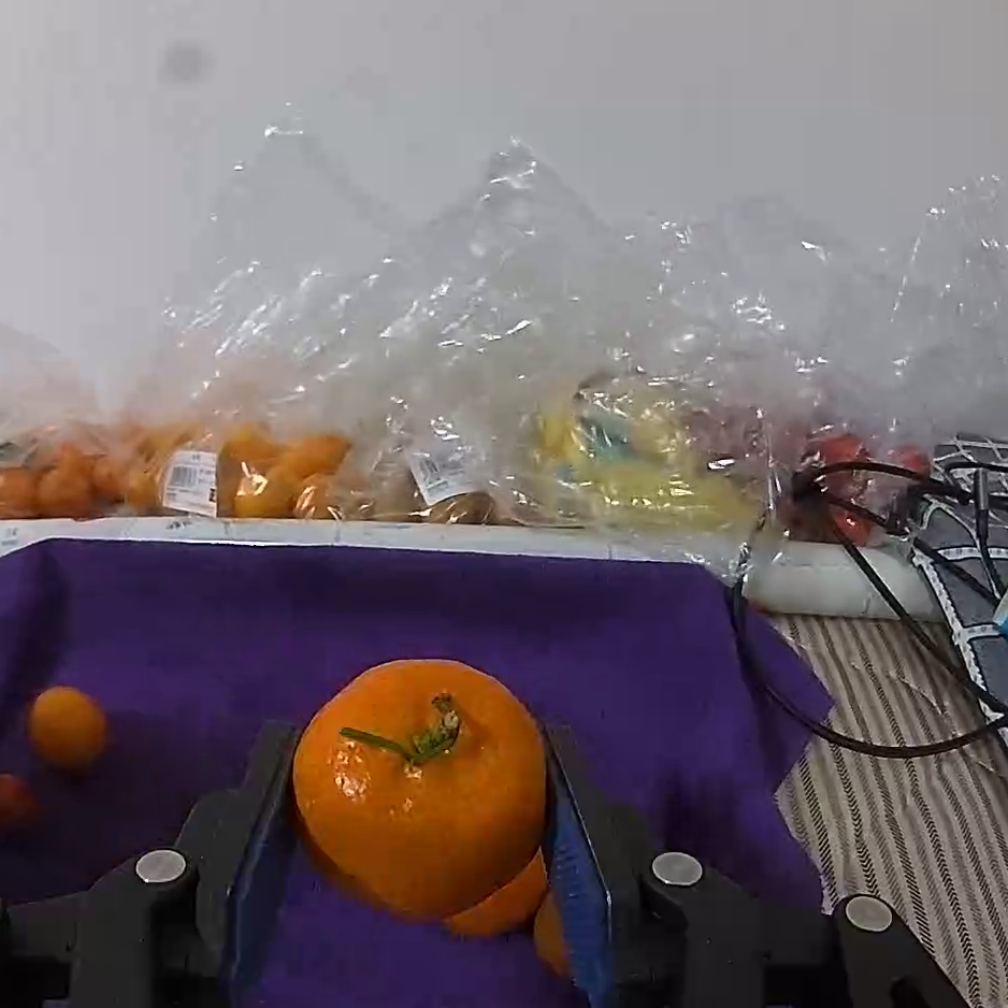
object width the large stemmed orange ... 4.0 cm.
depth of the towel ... 28.5 cm.
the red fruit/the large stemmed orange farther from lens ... The red fruit.
